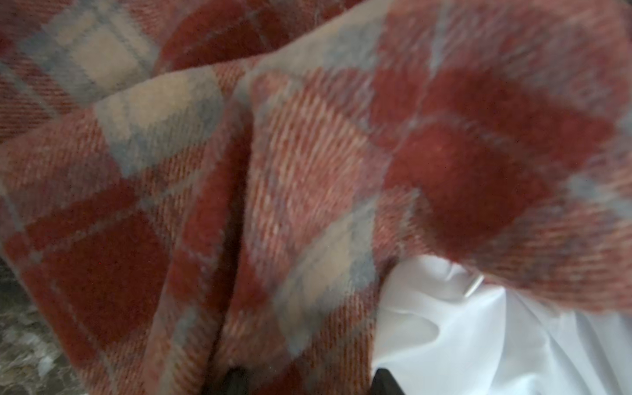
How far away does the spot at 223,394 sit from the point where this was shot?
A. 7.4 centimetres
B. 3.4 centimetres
A
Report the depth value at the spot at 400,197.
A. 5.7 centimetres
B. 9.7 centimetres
B
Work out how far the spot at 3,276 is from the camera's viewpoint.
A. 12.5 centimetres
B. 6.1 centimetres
A
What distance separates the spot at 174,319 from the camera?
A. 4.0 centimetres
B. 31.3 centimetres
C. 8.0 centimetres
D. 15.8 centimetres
C
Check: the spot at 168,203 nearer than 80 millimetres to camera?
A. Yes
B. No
B
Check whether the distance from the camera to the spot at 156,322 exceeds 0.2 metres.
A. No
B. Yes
A
